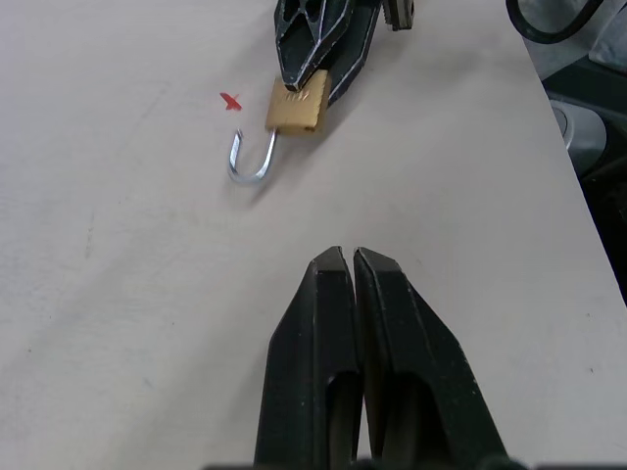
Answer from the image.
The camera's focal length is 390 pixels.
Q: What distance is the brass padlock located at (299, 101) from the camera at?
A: Depth: 0.159 m.
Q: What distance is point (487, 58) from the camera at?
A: Depth: 0.209 m.
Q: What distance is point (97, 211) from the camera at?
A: Depth: 0.154 m.
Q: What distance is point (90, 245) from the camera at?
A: Depth: 0.147 m.
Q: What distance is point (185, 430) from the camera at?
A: Depth: 0.116 m.
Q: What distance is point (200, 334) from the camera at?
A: Depth: 0.131 m.
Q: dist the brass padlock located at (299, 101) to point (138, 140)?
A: Roughly 0.076 m in a straight line.
